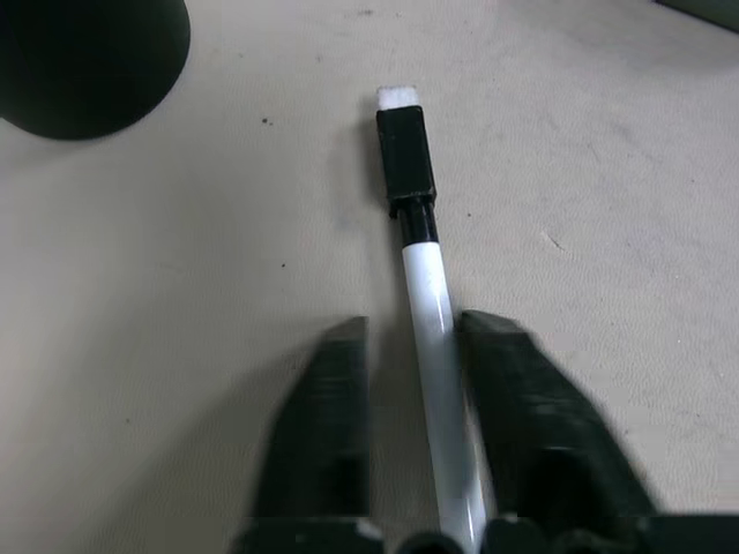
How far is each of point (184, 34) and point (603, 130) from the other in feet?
0.396

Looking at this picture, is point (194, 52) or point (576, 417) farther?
point (194, 52)

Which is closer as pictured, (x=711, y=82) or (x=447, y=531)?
(x=447, y=531)

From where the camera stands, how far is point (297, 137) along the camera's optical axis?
122mm

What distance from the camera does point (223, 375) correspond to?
0.107 meters

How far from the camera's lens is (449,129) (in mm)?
121

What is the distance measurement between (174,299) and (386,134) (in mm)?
67

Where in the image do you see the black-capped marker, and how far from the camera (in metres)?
[423,271], 0.106 metres

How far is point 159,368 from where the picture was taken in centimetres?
10.8

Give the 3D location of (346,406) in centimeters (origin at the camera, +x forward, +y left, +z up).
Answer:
(6.9, 0.3, -1.9)

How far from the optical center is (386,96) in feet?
0.386

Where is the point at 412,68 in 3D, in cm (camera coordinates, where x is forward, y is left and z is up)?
(12.5, -1.2, 5.9)

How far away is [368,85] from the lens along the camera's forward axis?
12.4 centimetres

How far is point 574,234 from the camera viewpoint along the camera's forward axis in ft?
0.378

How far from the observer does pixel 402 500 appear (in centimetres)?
10.2

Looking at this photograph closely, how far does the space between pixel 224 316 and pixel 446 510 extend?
2.61 inches

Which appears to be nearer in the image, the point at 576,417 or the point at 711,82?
the point at 576,417

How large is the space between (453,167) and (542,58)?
0.141 ft
